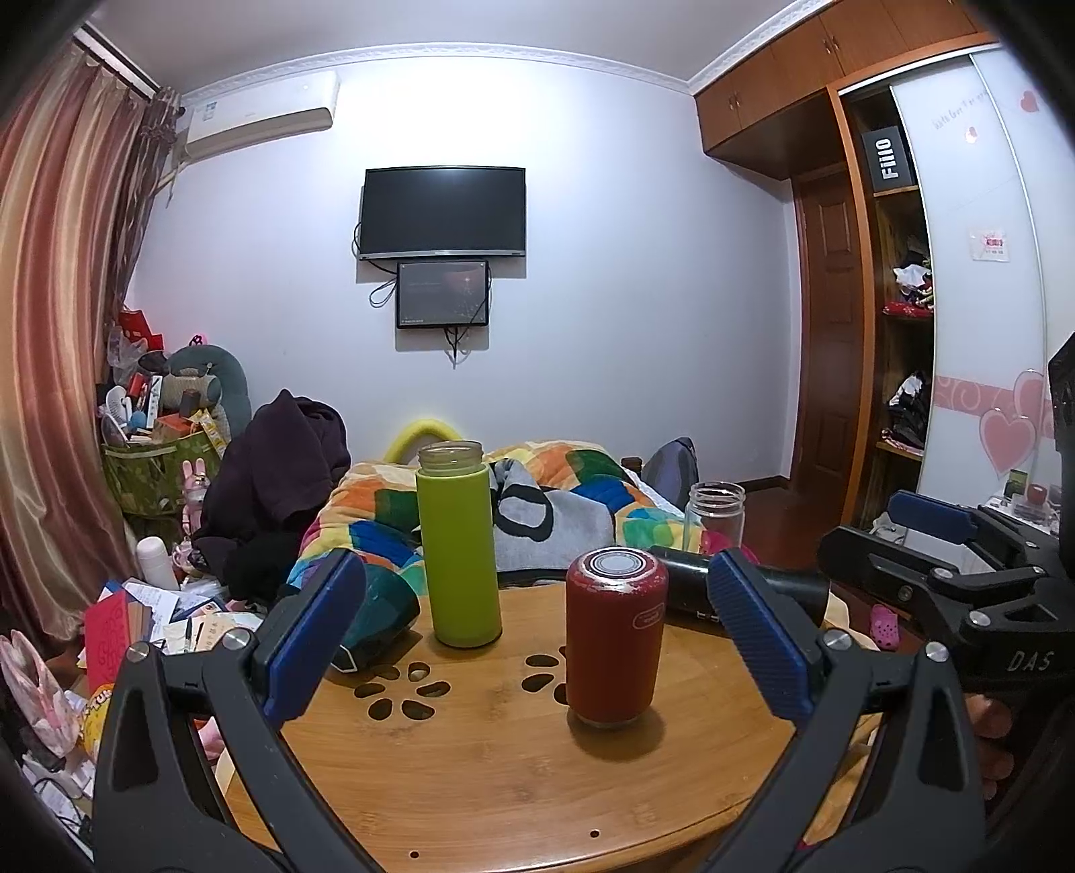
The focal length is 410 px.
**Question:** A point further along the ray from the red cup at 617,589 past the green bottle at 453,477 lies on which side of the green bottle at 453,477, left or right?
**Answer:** Left.

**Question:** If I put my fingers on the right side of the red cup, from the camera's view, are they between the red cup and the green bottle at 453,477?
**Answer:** No.

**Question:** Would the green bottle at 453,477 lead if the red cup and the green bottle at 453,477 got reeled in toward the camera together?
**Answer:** No.

